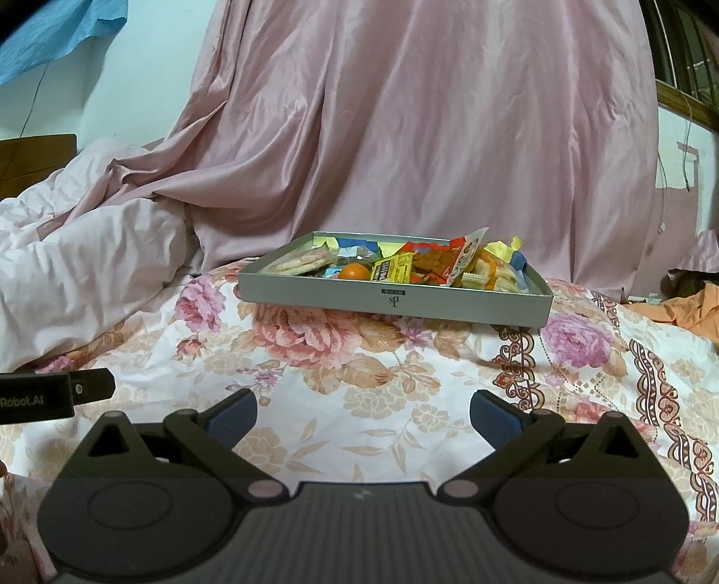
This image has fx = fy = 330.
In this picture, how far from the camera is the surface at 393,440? 26.4 cm
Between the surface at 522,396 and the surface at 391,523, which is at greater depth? The surface at 522,396
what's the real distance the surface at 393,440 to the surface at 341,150 58.0 cm
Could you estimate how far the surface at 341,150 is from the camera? 63.3 cm
